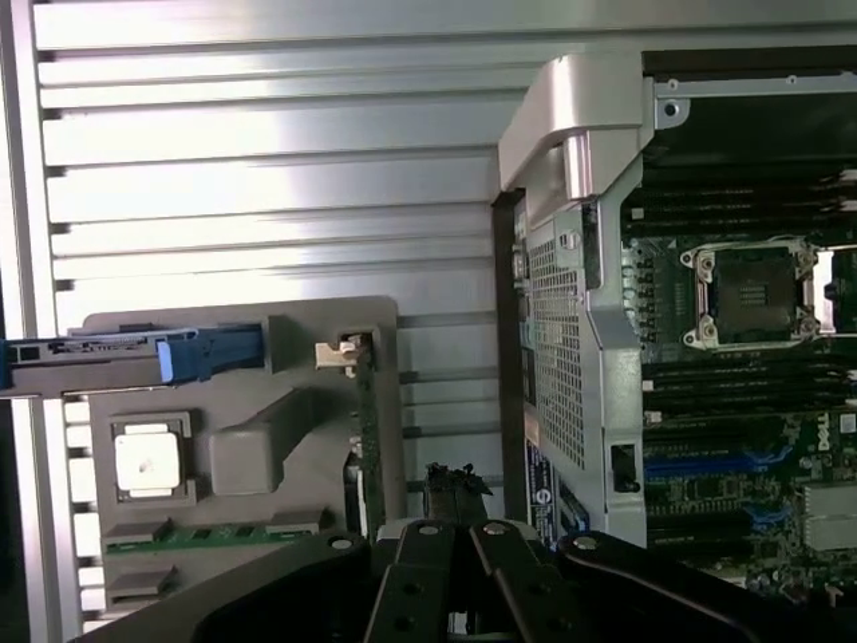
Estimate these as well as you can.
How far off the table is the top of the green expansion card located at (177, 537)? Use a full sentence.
Measured up from the table, the highest point of the green expansion card located at (177, 537) is at 3.4cm.
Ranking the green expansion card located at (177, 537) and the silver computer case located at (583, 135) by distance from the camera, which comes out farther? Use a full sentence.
Ranking the green expansion card located at (177, 537) and the silver computer case located at (583, 135) by depth, the farther comes out as the green expansion card.
